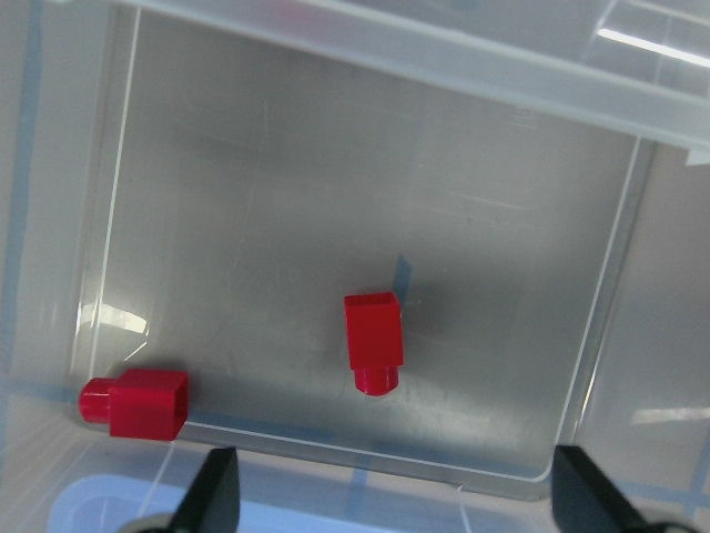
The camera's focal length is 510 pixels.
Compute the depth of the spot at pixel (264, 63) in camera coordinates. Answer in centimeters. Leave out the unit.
29.8

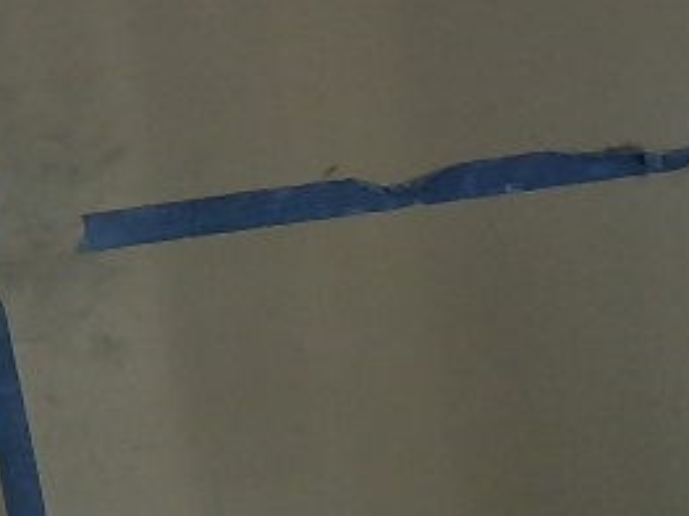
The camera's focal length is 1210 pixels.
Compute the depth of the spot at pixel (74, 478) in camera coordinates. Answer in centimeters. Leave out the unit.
34.7

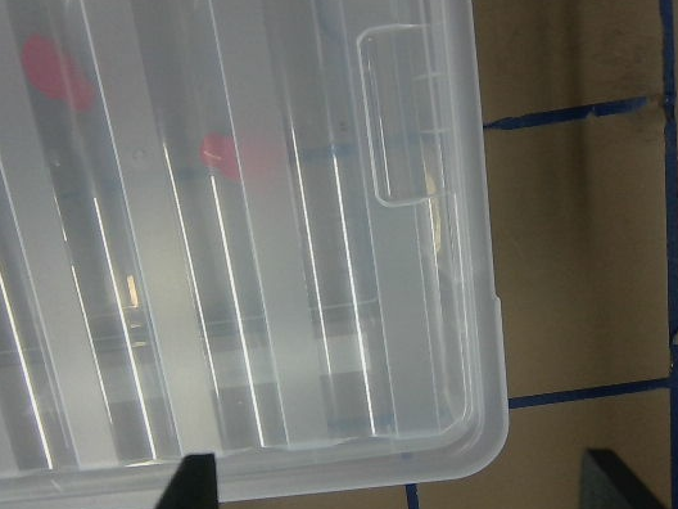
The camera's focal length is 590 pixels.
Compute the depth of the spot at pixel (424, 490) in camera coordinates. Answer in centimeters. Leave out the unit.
53.7

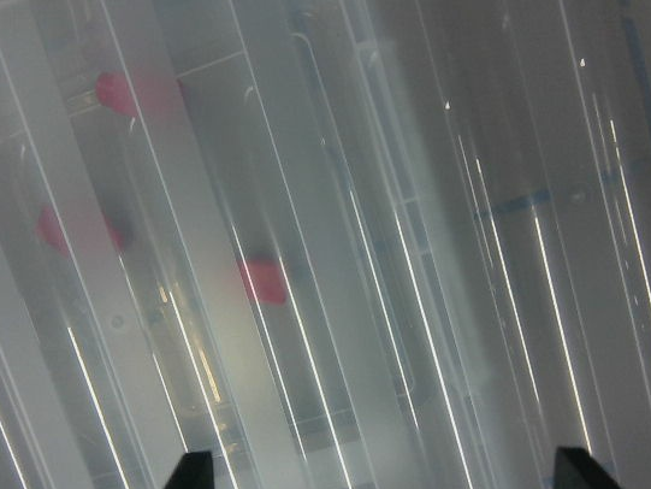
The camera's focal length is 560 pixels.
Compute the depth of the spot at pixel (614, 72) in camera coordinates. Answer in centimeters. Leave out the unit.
41.5

